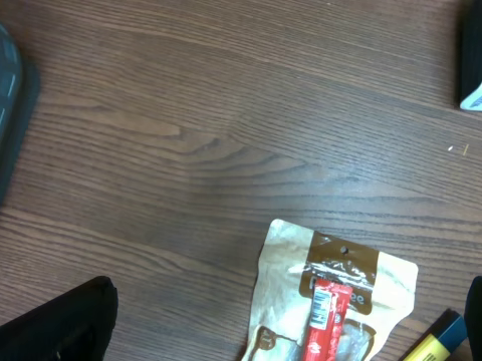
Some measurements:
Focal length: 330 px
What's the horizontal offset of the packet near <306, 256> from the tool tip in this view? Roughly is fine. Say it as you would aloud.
two centimetres to the right
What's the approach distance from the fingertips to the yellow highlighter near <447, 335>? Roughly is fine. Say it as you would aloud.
fifteen centimetres
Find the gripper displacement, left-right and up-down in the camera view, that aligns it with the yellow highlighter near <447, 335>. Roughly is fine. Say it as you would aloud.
sixteen centimetres to the right; twenty centimetres down
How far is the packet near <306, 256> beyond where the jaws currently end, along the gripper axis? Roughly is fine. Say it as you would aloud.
eighteen centimetres
